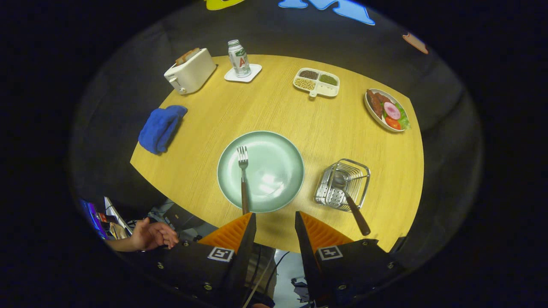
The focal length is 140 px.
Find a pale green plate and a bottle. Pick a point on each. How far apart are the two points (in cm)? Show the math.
Pale green plate: pixel (274, 145), depth ≈ 34.4 cm
Bottle: pixel (238, 58), depth ≈ 34.3 cm
Gap in the image plane ≈ 37.5 cm
Depth gap = 34.4 - 34.3 = 0.1 cm
Total distance = √(gap in the image plane² + depth gap²) = √(37.5² + 0.1²) = 37.5 cm
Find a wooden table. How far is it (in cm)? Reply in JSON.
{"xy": [278, 111], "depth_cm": 38.7}
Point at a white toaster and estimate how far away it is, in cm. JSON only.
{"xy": [190, 70], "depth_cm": 33.8}
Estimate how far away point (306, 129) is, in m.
0.365
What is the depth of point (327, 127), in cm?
36.5
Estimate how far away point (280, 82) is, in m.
0.425
